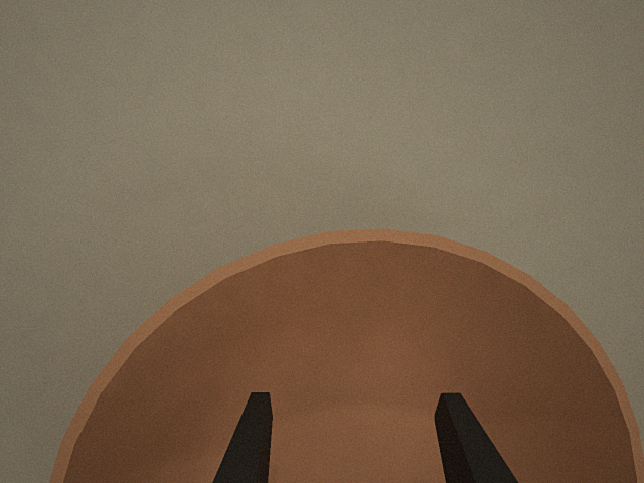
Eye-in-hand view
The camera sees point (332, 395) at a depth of 142mm.
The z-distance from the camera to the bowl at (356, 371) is 143mm.
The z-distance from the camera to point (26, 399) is 133mm.
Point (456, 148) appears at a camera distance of 147mm.
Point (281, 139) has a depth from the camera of 138mm.
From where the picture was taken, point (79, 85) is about 129mm away.
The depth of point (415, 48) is 143mm.
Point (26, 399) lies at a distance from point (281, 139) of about 124mm.
